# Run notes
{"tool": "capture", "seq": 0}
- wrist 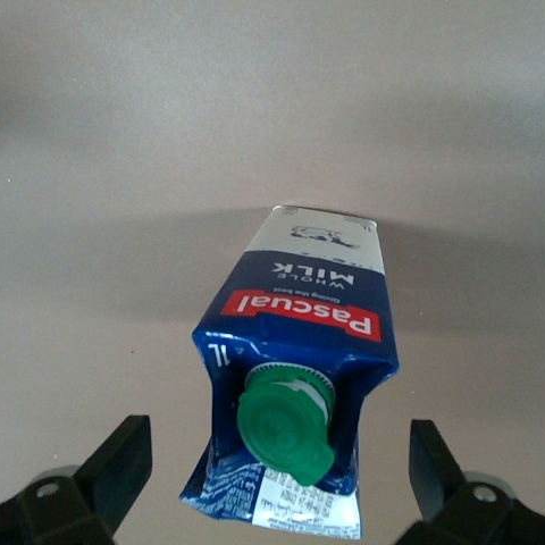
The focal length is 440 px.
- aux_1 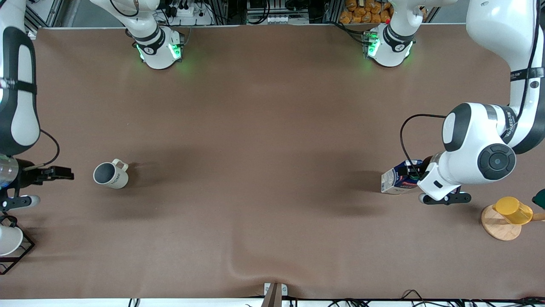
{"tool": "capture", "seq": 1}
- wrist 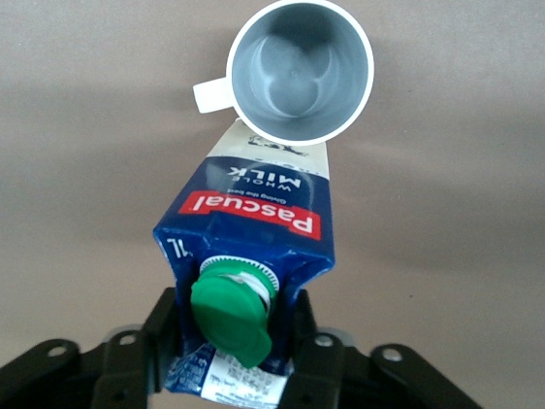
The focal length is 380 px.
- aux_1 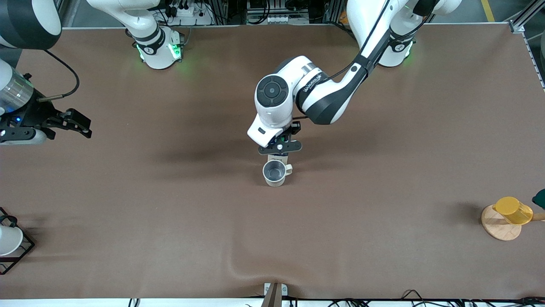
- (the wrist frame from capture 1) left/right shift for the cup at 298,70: 4 centimeters right
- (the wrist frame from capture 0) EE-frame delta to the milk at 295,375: 1 centimeter right; 3 centimeters up; 2 centimeters back
